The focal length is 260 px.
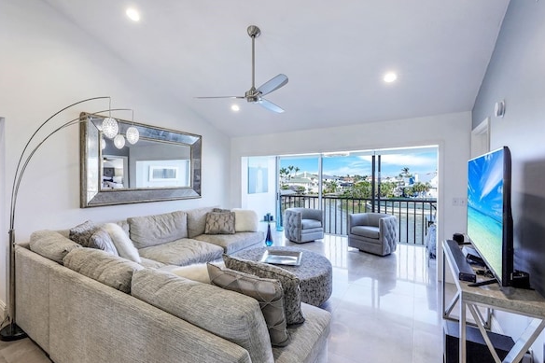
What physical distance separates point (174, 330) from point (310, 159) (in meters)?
6.01

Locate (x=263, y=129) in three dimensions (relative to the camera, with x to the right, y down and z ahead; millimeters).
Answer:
(-190, -1050, 5163)

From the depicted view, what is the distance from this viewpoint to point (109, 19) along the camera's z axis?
295cm

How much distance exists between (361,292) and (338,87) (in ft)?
8.87

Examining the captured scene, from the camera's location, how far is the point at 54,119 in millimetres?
2917

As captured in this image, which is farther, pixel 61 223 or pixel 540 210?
pixel 61 223

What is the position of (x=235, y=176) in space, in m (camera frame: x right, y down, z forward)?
(-0.84, -0.10, 5.75)

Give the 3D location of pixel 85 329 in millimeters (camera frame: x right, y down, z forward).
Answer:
(-1141, 903, 1523)

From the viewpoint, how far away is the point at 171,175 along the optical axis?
173 inches

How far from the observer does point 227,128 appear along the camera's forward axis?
532 cm

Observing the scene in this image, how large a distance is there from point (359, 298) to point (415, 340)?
31.3 inches

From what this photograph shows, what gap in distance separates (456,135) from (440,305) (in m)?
2.30

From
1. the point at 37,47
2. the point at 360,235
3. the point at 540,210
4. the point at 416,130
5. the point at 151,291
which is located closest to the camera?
the point at 151,291

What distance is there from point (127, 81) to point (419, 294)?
4.81 meters

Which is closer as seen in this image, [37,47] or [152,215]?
[37,47]

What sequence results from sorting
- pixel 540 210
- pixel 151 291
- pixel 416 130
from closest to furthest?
pixel 151 291, pixel 540 210, pixel 416 130

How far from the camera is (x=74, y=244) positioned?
7.02ft

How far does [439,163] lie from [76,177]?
16.1ft

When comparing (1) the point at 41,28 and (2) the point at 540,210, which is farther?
(1) the point at 41,28

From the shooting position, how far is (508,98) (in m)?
2.19

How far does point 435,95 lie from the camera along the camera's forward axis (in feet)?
11.3

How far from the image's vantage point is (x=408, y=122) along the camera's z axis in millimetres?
4044

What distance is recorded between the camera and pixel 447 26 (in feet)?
8.08
